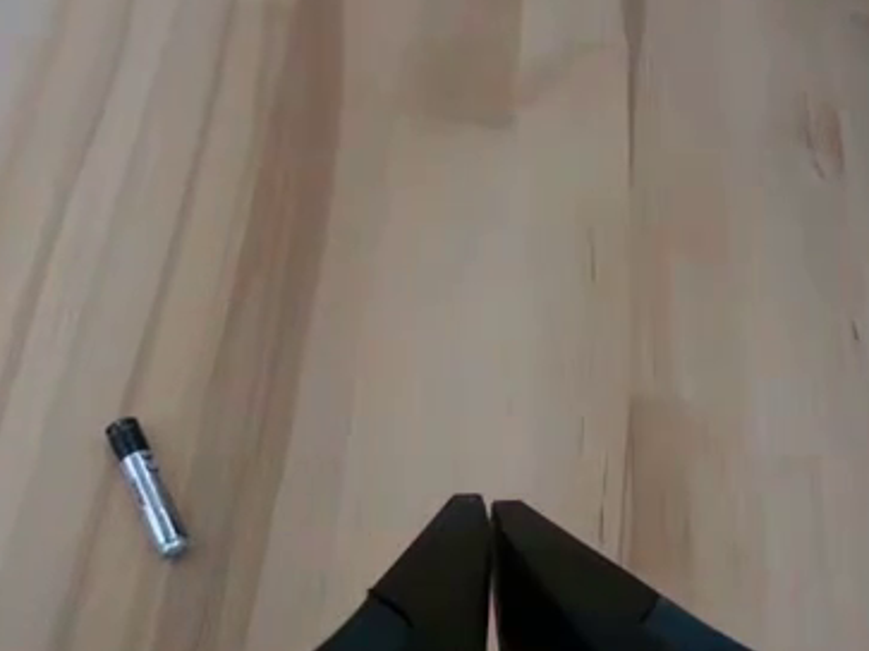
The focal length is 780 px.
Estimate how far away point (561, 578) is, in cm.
7.8
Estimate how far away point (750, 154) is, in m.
0.313
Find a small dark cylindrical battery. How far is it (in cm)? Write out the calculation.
Pixel: (128, 439)
Edge pixels: (119, 423), (176, 554)
Apparent size = √((176 − 119)² + (554 − 423)²) = 143 px
True size ≈ 4.3 cm
Depth = focal length × true size / apparent size = 780 × 4.3 / 143 = 23.5 cm
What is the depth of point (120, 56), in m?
0.293
